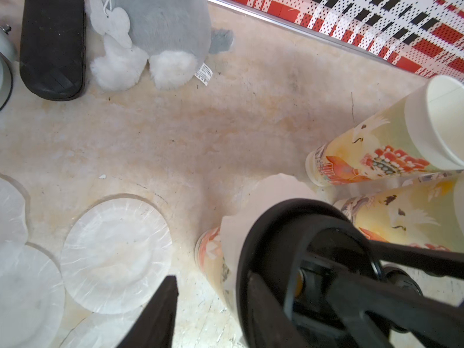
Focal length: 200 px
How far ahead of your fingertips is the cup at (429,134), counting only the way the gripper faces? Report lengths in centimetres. approx. 10.7 centimetres
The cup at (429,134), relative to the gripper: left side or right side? right
